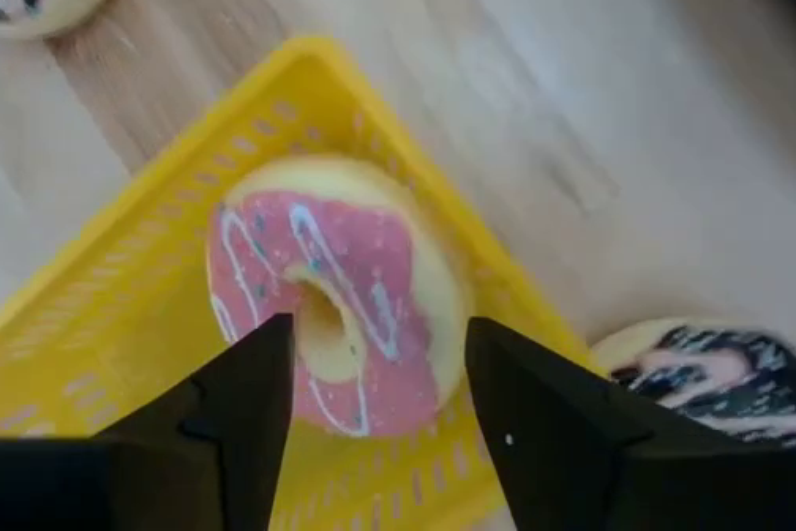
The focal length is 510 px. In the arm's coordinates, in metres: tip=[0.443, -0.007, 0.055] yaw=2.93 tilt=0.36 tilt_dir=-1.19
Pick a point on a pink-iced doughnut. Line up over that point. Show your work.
Pink-iced doughnut: pixel (324, 248)
Going straight down, the gripper lands at: (387, 328)
Error right in the picture: about -0.015 m
Error up in the picture: about 0.018 m
Picture right, in the arm's axes = (cos(yaw), sin(yaw)) = (cos(2.93), sin(2.93)) = (-0.978, 0.210)
Picture up, in the arm's axes = (-sin(yaw), cos(yaw)) = (-0.210, -0.978)
Move = error right * picture right + error up * picture up = -0.015 * (-0.978, 0.210) + 0.018 * (-0.210, -0.978) = (0.011, -0.021) m
Goal = tip + move = (0.443, -0.007) + (0.011, -0.021) = (0.454, -0.028) m
Distance to move = sqrt(0.011^2 + (-0.021)^2) = 0.024 m
Already lined up (within 0.02 m)? 0.024 >= 0.02, so no
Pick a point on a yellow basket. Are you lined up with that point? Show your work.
Yellow basket: pixel (103, 332)
Going straight down, the gripper lands at: (387, 328)
Error right in the picture: about -0.108 m
Error up in the picture: about -0.017 m
Picture right, in the arm's axes = (cos(yaw), sin(yaw)) = (cos(2.93), sin(2.93)) = (-0.978, 0.210)
Picture up, in the arm's axes = (-sin(yaw), cos(yaw)) = (-0.210, -0.978)
Move = error right * picture right + error up * picture up = -0.108 * (-0.978, 0.210) + (-0.017) * (-0.210, -0.978) = (0.109, -0.006) m
Goal = tip + move = (0.443, -0.007) + (0.109, -0.006) = (0.552, -0.013) m
Distance to move = sqrt(0.109^2 + (-0.006)^2) = 0.109 m
Lined up (within 0.02 m)? 0.109 >= 0.02, so no
